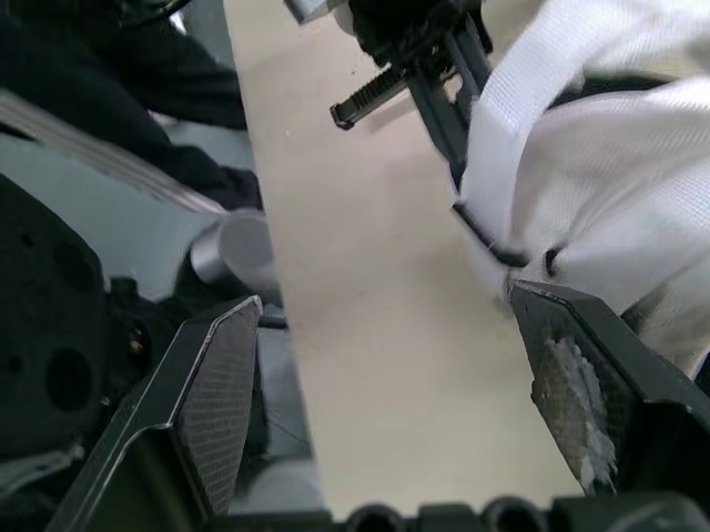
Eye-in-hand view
what depth is the spot at pixel (398, 170) at
(Unit: millimetres) Roughly is fine.
228 millimeters

Who is nearer to the camera, the spot at pixel (169, 476) or the spot at pixel (392, 217)?
the spot at pixel (169, 476)

Would you say the spot at pixel (359, 110) lies more than 400 millimeters from where the camera is? Write 1 for yes and 0 for no.
0

please estimate depth for the spot at pixel (28, 429)
(Unit: millimetres) Roughly is fine.
182 millimeters

At what distance from the camera does the spot at pixel (403, 85) appear, in millimetres? Roughly is fine.
187 millimeters

